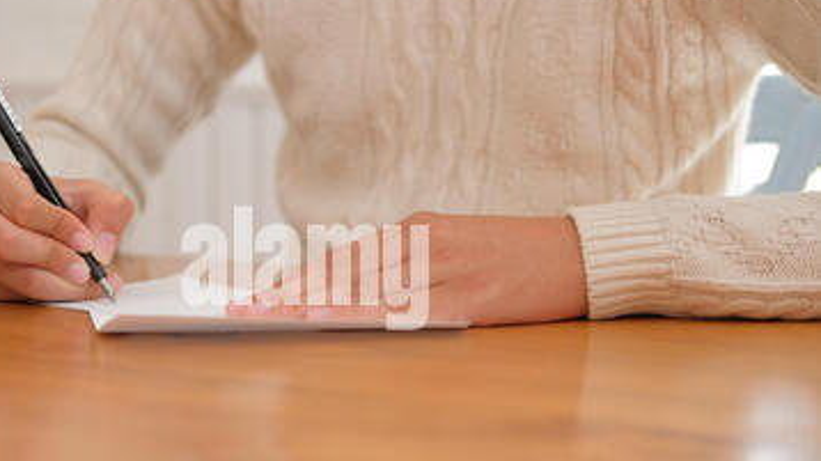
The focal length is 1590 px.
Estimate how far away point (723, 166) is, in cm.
110.6
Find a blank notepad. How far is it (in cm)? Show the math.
Pixel: (200, 317)
Endpoints: (49, 303), (466, 326)
Span in the image = √((466 - 49)² + (326 - 303)²) = 418 px
Actual span ≈ 20.0 cm
Depth = focal length × actual span / span in the image = 1590 × 20.0 / 418 = 76.1 cm
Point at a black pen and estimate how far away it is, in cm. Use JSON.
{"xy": [28, 161], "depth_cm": 83.5}
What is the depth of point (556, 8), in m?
1.013
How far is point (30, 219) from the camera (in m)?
0.841
